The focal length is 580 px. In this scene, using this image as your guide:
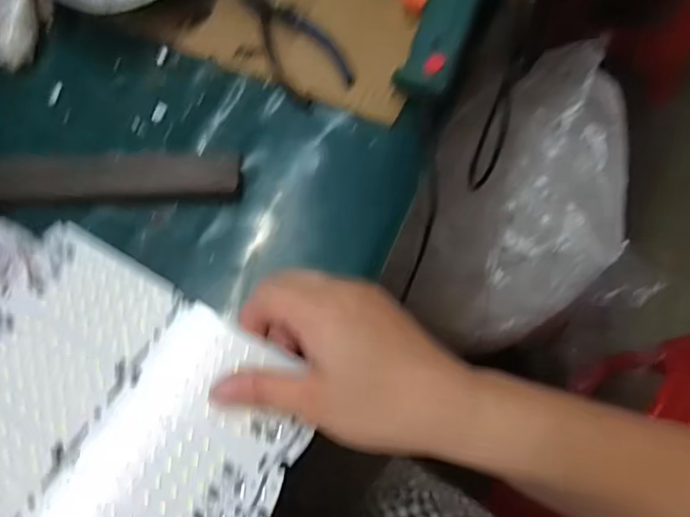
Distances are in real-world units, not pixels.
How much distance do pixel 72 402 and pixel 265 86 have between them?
26.3 cm

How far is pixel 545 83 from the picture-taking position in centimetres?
61.9

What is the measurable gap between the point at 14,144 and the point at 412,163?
284mm

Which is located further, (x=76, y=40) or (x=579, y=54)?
(x=579, y=54)

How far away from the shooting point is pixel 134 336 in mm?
304

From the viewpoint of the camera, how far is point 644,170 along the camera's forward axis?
1.20m

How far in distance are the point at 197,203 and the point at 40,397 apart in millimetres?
172

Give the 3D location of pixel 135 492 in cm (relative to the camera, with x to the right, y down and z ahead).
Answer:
(-10.1, 11.3, 26.5)

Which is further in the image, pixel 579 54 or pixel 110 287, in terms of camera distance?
pixel 579 54

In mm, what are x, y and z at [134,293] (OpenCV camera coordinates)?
(-118, 20, 313)

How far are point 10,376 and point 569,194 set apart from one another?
19.82 inches

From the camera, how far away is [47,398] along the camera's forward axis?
0.933ft

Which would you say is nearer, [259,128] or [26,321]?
[26,321]

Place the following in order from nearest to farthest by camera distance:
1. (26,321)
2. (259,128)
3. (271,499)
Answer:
(271,499) → (26,321) → (259,128)

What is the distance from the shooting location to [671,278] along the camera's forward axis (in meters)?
1.16

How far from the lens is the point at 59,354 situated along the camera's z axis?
296mm

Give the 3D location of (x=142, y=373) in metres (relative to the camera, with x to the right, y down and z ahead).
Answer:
(-0.108, 0.061, 0.296)

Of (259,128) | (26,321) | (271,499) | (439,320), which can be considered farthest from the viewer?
(439,320)

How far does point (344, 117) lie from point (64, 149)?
0.20m

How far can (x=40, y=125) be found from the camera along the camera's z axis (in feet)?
1.38

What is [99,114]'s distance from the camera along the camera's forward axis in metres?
0.43

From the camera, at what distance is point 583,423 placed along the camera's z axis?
0.30 meters

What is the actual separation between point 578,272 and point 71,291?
45.9 cm
